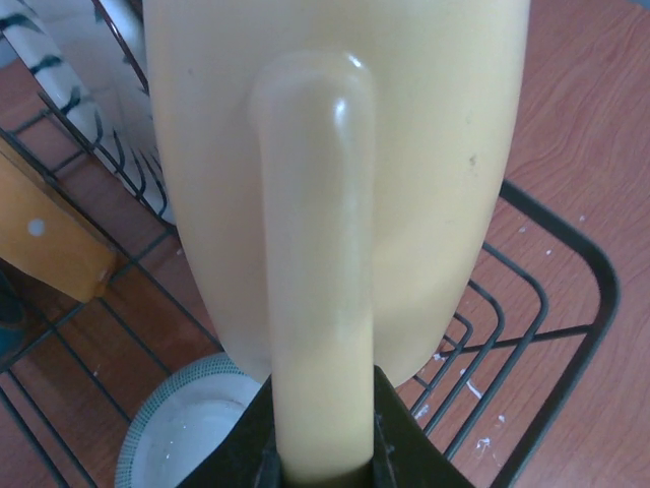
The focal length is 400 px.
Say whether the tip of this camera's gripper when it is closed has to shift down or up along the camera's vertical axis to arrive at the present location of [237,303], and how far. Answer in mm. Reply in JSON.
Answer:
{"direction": "up", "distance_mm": 22}

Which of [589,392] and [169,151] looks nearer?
[169,151]

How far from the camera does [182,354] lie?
24.8 cm

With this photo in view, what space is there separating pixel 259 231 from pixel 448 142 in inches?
1.48

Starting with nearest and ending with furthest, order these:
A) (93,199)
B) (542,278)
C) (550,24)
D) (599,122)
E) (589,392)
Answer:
(589,392), (542,278), (93,199), (599,122), (550,24)

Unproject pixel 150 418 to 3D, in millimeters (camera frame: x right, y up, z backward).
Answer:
(-77, -78, -177)

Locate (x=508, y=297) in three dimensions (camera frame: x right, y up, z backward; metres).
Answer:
(0.126, -0.035, -0.266)

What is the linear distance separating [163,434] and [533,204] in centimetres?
18.1

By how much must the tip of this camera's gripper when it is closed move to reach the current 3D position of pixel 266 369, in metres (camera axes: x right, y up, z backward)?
(-0.016, 0.002, -0.008)

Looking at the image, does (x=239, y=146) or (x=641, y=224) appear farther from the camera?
(x=641, y=224)

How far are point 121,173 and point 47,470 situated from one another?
0.621ft

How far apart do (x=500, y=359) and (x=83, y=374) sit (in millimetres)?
259

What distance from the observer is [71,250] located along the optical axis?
0.561 ft

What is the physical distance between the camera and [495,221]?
0.291 metres

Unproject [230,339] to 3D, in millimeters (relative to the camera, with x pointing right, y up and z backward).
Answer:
(-24, -24, -103)

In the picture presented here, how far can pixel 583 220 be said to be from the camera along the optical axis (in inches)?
11.48

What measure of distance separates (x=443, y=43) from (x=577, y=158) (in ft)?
1.042

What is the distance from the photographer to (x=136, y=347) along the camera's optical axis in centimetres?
24.9

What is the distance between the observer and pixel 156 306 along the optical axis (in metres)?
0.261

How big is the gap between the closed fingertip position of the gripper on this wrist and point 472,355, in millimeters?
184

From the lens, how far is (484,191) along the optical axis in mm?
82

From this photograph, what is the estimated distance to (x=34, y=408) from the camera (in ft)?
0.757

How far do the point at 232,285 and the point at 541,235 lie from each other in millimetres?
269

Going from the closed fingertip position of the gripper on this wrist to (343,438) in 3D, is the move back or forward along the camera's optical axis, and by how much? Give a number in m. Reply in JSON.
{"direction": "back", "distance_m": 0.038}

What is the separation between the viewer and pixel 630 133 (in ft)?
1.073

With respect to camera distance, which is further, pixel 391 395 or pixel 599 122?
pixel 599 122

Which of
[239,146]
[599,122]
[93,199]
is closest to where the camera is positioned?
[239,146]
